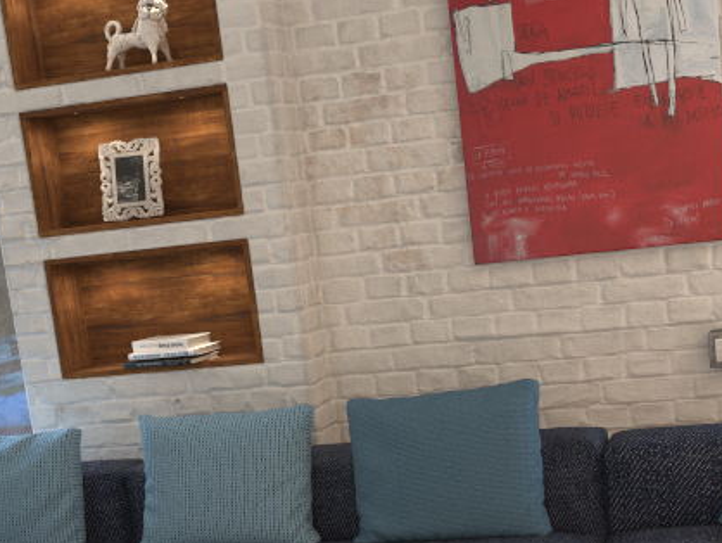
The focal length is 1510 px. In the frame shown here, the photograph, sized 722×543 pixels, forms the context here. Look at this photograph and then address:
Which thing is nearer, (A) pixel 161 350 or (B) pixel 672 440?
(B) pixel 672 440

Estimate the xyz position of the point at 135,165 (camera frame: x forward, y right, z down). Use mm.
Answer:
(4761, -687, -311)

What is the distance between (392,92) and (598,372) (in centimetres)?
102

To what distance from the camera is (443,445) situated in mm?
3988

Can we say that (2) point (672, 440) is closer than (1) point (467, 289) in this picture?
Yes

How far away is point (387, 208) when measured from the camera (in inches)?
181

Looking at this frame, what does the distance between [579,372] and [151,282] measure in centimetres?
139

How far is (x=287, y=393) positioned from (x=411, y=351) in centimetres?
40

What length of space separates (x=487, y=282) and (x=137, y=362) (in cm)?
111

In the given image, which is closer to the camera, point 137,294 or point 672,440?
point 672,440

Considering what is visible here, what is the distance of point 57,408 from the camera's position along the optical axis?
480 cm

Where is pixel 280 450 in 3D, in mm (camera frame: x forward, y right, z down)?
(4156, -222, 494)

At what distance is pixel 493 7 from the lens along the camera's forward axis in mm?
4434

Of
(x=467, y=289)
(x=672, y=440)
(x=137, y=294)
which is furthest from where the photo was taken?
(x=137, y=294)

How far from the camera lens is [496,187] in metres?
4.47

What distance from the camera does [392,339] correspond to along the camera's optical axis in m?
4.64

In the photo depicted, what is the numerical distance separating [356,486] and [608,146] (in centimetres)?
120

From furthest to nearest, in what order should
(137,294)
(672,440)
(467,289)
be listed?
1. (137,294)
2. (467,289)
3. (672,440)

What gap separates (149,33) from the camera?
15.2 feet

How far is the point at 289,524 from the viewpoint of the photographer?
4097 millimetres

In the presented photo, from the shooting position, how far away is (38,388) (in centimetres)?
482

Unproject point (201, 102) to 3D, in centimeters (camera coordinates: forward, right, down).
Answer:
(476, -48, -50)

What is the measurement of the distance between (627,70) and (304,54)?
96 centimetres
